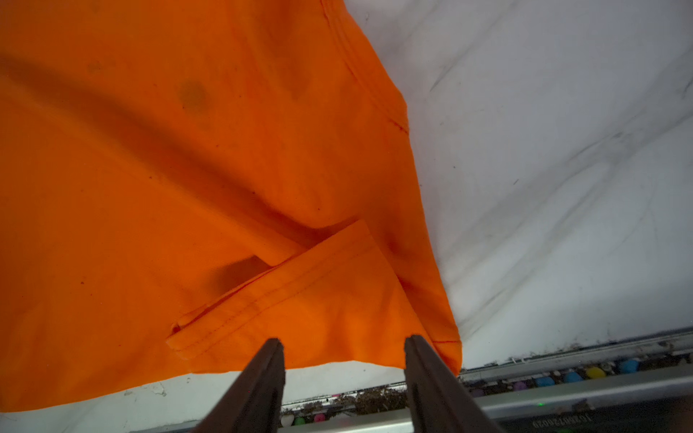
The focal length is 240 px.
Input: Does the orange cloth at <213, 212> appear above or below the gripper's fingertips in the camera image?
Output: above
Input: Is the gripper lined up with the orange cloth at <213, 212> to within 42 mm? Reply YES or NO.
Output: NO
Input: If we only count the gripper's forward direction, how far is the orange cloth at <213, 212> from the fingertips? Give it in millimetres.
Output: 76
